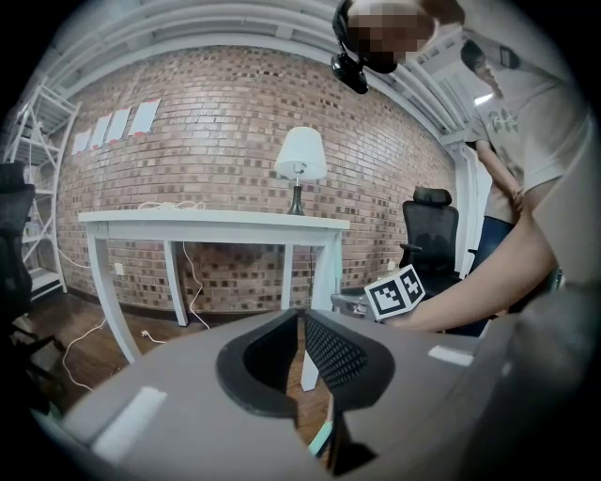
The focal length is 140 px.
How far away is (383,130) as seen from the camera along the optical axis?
1098 mm

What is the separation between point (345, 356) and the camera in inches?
2.40

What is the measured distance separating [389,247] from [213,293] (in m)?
1.562

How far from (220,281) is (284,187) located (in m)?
0.750

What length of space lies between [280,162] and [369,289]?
0.485 meters

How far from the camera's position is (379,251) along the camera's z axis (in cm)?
123.2

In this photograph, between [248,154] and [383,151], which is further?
[383,151]

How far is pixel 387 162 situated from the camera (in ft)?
3.761

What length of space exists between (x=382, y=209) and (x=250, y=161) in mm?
1165

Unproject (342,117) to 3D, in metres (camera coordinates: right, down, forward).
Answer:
(0.362, -1.022, 0.951)

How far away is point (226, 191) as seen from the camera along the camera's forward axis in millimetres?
790

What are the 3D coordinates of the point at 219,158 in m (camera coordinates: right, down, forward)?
(-0.500, -0.504, 0.745)

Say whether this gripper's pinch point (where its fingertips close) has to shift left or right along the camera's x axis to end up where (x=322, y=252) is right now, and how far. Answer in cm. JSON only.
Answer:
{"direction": "right", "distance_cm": 5.8}

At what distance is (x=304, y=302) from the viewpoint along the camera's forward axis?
1.049 meters

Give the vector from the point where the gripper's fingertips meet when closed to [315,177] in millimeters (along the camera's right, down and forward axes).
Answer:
(64, -323, 475)

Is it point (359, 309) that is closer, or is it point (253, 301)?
point (359, 309)

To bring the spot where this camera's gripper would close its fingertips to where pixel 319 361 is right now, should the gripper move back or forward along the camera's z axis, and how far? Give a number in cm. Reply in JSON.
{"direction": "back", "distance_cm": 2.7}

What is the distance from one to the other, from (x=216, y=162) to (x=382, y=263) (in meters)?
1.608

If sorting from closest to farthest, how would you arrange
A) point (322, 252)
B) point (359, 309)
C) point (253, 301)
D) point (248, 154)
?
point (359, 309) → point (322, 252) → point (248, 154) → point (253, 301)

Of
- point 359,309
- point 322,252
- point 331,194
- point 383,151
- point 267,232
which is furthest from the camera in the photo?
point 383,151

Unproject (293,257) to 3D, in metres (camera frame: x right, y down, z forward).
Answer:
(-0.041, 0.134, 0.976)

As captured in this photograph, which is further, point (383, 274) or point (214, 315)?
point (383, 274)

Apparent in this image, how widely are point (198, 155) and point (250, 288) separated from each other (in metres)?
0.940

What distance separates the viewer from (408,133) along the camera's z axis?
1.233 m

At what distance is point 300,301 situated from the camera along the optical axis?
3.401 ft

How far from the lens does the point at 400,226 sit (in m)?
1.297

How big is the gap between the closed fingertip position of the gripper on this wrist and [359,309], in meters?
0.207
